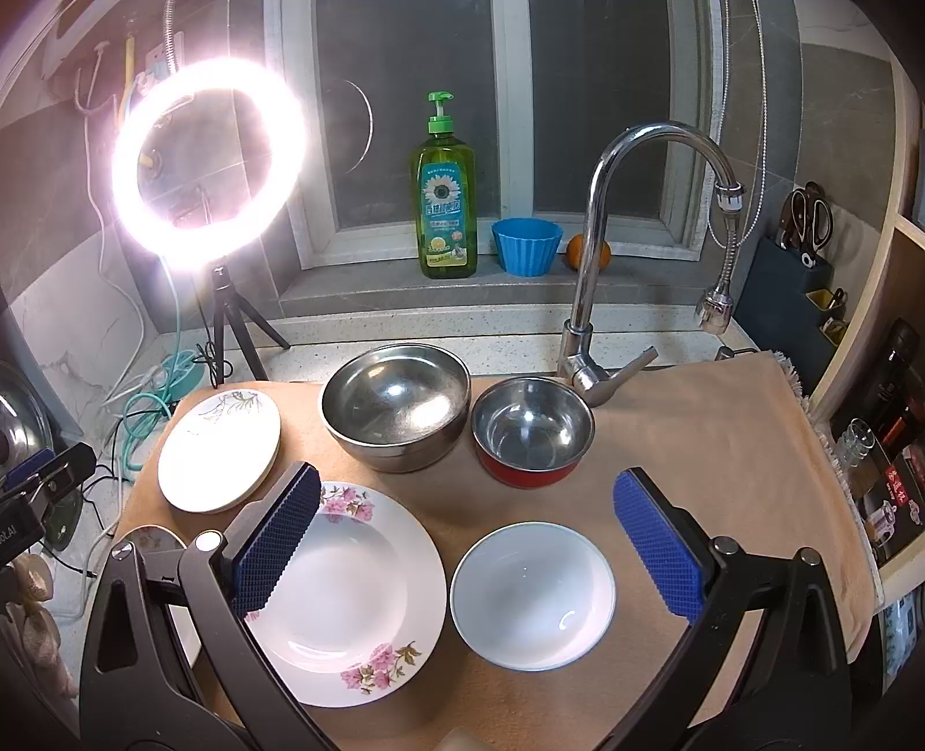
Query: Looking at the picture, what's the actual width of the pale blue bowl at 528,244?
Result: 3.7 inches.
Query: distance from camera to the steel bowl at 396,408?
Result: 14.4 inches.
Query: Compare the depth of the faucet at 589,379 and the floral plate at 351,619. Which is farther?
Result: The faucet.
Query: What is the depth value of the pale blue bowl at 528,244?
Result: 19.3 inches.
